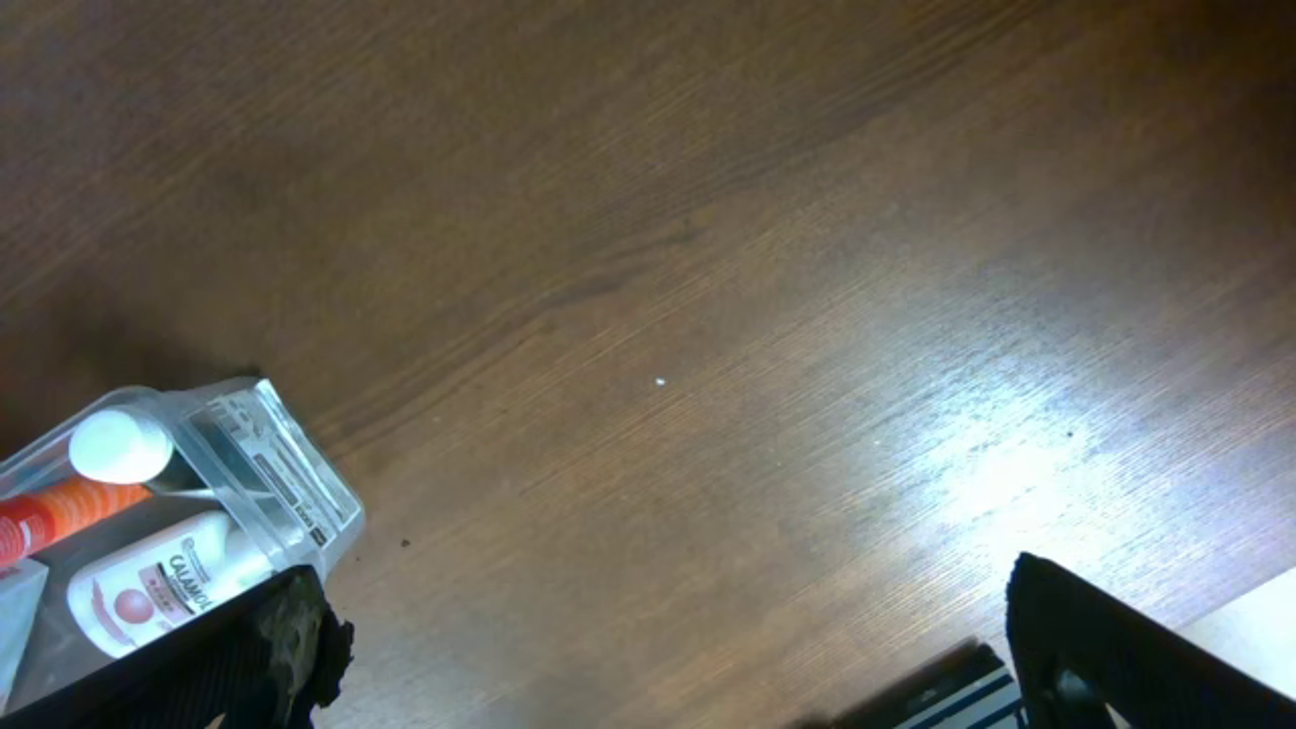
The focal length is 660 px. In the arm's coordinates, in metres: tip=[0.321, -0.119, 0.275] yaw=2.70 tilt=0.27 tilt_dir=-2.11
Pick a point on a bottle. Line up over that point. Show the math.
Bottle: at (47, 515)
Where the gripper would land: (631, 343)
Offset right in the picture ≈ -0.271 m
Offset up in the picture ≈ -0.072 m
Picture right, in the arm's axes = (cos(yaw), sin(yaw)) = (cos(2.70), sin(2.70)) = (-0.904, 0.427)
Picture up, in the arm's axes = (-sin(yaw), cos(yaw)) = (-0.427, -0.904)
Move = offset right · picture right + offset up · picture up = -0.271 · (-0.904, 0.427) + (-0.072) · (-0.427, -0.904) = (0.276, -0.051) m
New position = tip + move = (0.321, -0.119) + (0.276, -0.051) = (0.597, -0.170) m
Distance to move = √(0.276² + (-0.051)²) = 0.281 m
Lined up before moving (within 0.02 m)? 0.281 ≥ 0.02, so no
